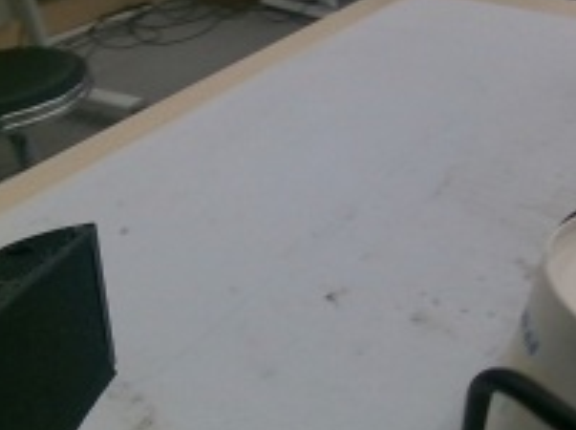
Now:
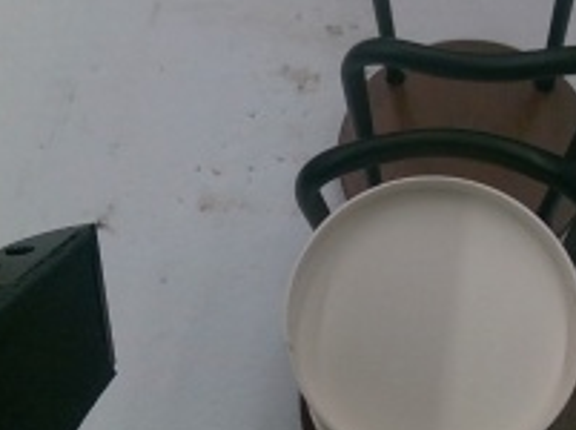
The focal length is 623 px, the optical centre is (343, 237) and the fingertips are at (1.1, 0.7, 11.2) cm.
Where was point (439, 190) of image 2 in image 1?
out of view
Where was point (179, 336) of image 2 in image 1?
[351, 395]
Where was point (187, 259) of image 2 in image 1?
[385, 347]
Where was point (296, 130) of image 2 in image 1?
[513, 301]
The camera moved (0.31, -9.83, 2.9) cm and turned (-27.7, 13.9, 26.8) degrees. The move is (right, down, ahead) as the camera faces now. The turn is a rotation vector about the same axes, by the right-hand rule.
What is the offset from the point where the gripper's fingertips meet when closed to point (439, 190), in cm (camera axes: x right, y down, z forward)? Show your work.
Match in image 1: out of view, so can't triangulate
Depth ≈ 12.0 cm
Right of the camera = (x - centre x) × depth / focal length = (439 - 343) × 12.0 / 623 = 1.8 cm
Down from the camera = (y - centre y) × depth / focal length = (190 - 237) × 12.0 / 623 = -0.9 cm
Offset = (right, down, depth) - fingertips = (1.8, -0.9, 12.0) - (1.1, 0.7, 11.2) = (0.7, -1.6, 0.8) cm
Between the fingers? maybe
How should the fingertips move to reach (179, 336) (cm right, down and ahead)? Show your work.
Match in image 1: (351, 395)
Lens distortion: small
With the camera's turn undone = (351, 395) rotated by (27.7, -13.9, -26.8) degrees = (201, 113)
Disparity in y = 113 - 336 = -223 px
Pixels from centre = 113 - 237 = -124 px
Depth = (focal length × move down - pixels from centre × move ahead) / disparity = (623 × (-9.83) - (-124) × 2.9) / (-223) = (-6124.09 - (-359.6)) / (-223) = -5764.49 / (-223) = 25.8 cm
Right of the camera = (x - centre x) × depth / focal length = (179 - 343) × 25.8 / 623 = -6.8 cm
Down from the camera = (y - centre y) × depth / focal length = (336 - 237) × 25.8 / 623 = 4.1 cm
Offset = (right, down, depth) - fingertips = (-6.8, 4.1, 25.8) - (1.1, 0.7, 11.2) = (-7.9, 3.4, 14.6) cm
Between the fingers? no
